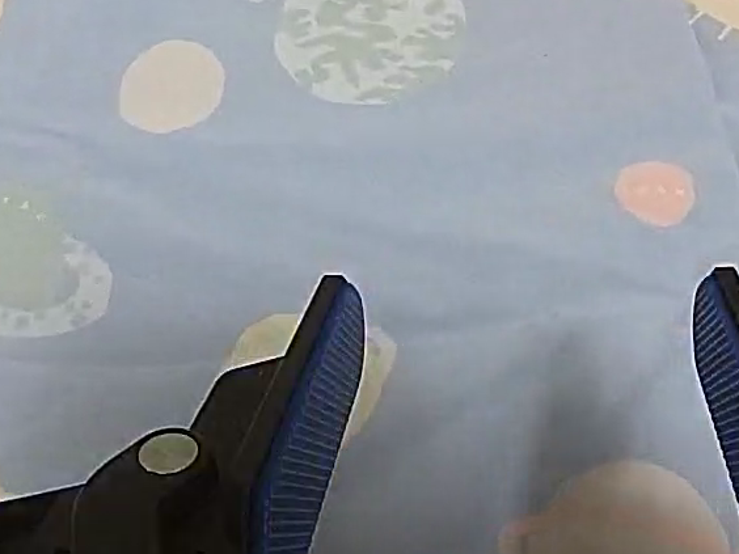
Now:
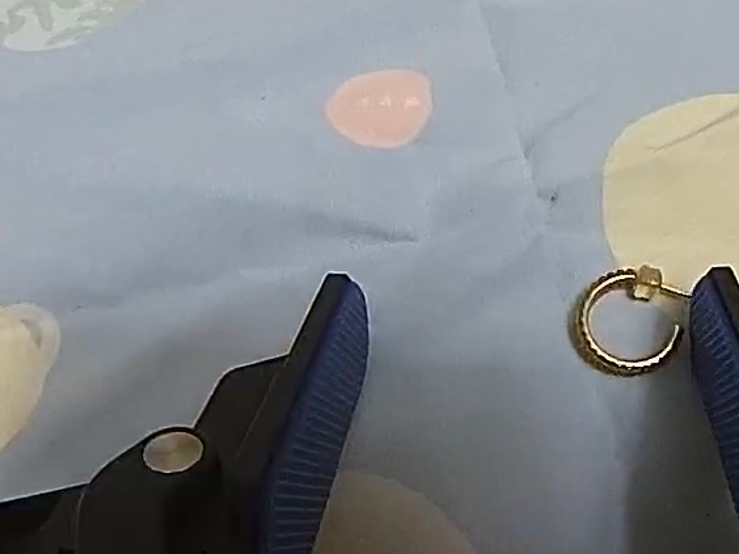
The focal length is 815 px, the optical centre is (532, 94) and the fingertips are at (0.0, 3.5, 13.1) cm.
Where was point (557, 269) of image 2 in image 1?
out of view
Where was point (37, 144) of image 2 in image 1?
[360, 189]
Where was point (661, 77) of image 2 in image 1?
out of view
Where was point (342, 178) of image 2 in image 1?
[628, 246]
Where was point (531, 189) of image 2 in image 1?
out of view
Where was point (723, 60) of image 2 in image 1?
out of view
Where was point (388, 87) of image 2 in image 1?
[660, 177]
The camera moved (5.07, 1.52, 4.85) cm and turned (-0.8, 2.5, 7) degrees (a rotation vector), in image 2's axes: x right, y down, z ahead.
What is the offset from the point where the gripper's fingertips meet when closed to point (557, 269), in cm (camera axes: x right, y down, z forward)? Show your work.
In image 1: out of view, so can't triangulate
Depth by eye ≈ 13.1 cm
Right of the camera = (x - centre x) * depth / focal length = (557 - 532) * 13.1 / 815 = 0.4 cm
Down from the camera = (y - centre y) * depth / focal length = (269 - 94) * 13.1 / 815 = 2.8 cm
Offset = (right, down, depth) - fingertips = (0.4, 2.8, 13.1) - (0.0, 3.5, 13.1) = (0.4, -0.7, 0.0) cm
Between the fingers? yes
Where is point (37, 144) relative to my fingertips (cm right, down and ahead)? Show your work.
In image 1: (360, 189)
Lens distortion: too large to triangulate
Depth by eye ≈ 13.7 cm
Right of the camera ≈ -9.6 cm
Down from the camera ≈ 1.0 cm
Offset = (right, down, depth) - fingertips = (-9.6, 1.0, 13.7) - (0.0, 3.5, 13.1) = (-9.6, -2.5, 0.6) cm
Between the fingers? no
